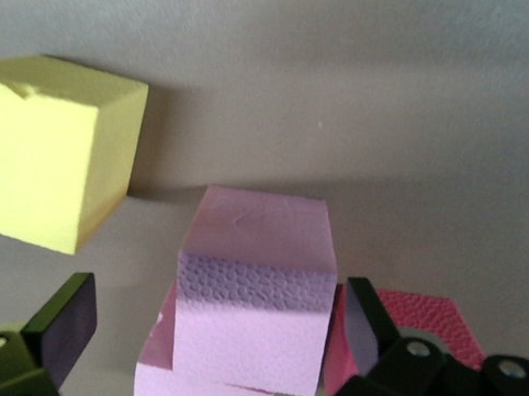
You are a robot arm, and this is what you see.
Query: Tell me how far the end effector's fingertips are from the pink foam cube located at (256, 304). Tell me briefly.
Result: The pink foam cube located at (256, 304) lies roughly 14 mm from the fingertips.
